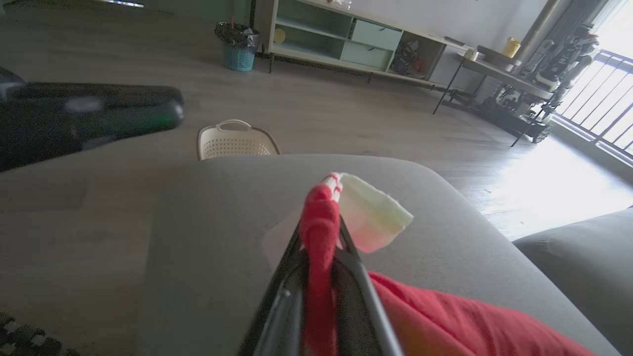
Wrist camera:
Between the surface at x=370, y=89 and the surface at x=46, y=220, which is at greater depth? Looks like the surface at x=370, y=89.
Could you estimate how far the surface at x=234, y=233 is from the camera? 0.27 metres.
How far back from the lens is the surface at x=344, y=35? 1.80 metres.
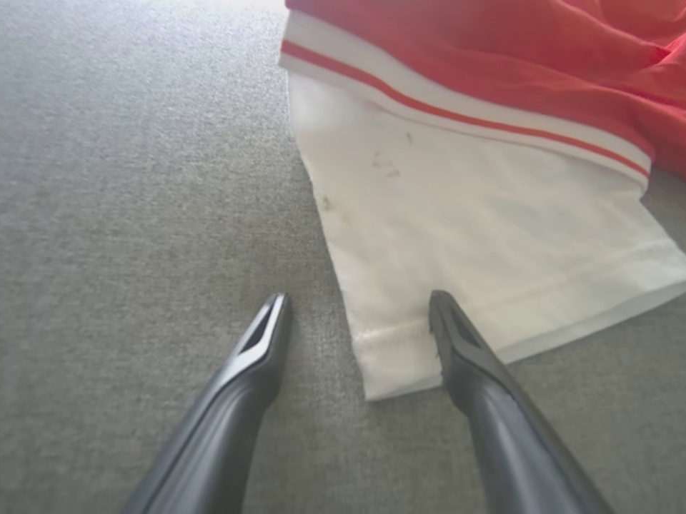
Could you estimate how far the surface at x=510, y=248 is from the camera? 0.11 metres.
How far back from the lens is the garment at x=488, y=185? 0.12 metres.
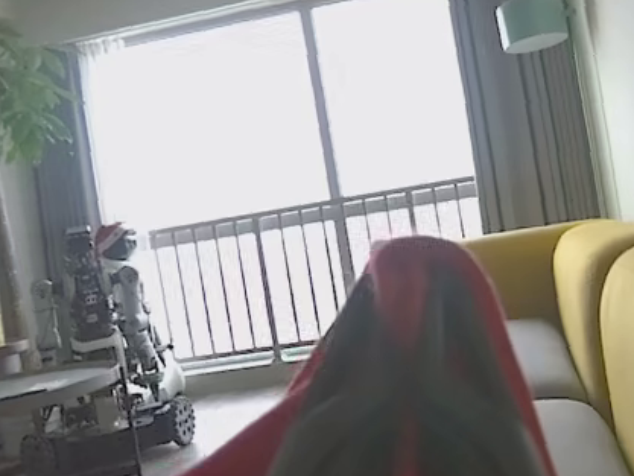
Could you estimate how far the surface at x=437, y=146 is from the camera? 3.45 metres.
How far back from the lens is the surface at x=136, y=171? 3.84 metres.
